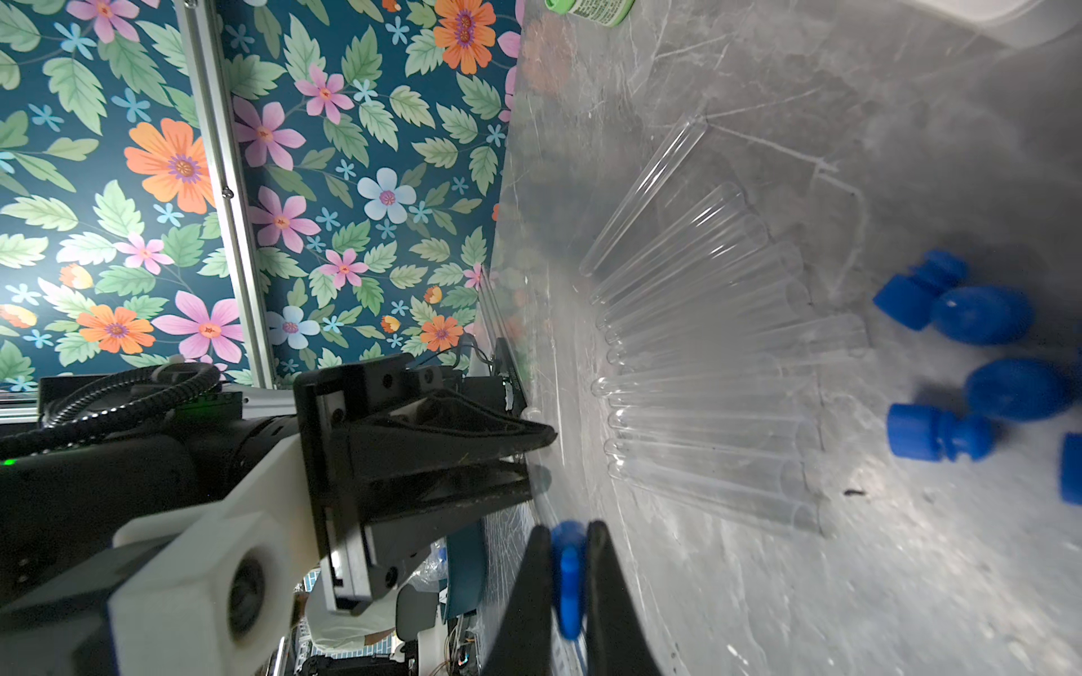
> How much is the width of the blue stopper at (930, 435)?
13 millimetres
